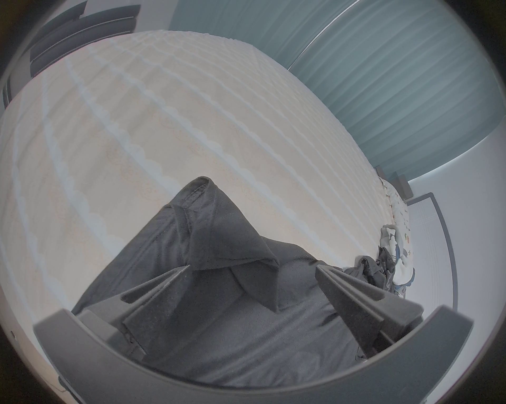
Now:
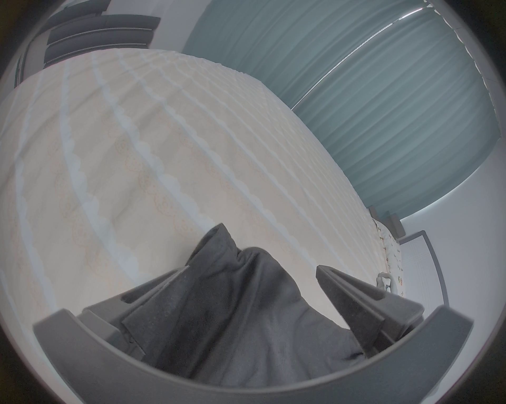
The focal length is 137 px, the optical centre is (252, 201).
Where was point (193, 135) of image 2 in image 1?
[187, 82]
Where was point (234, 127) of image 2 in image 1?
[222, 77]
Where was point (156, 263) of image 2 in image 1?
[158, 153]
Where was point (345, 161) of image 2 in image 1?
[348, 119]
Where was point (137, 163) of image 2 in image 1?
[146, 100]
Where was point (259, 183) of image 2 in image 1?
[245, 113]
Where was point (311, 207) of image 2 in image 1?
[300, 140]
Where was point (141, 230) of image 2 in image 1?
[149, 134]
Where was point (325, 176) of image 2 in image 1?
[321, 124]
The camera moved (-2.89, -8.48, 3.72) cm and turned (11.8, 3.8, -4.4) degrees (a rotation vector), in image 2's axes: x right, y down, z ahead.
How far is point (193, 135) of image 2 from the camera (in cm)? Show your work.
Same point in image 1: (187, 82)
Lens distortion: too large to triangulate
Estimated depth: about 17.6 cm
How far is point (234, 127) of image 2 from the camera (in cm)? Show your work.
Same point in image 1: (222, 77)
Lens distortion: too large to triangulate
Estimated depth: about 25.0 cm
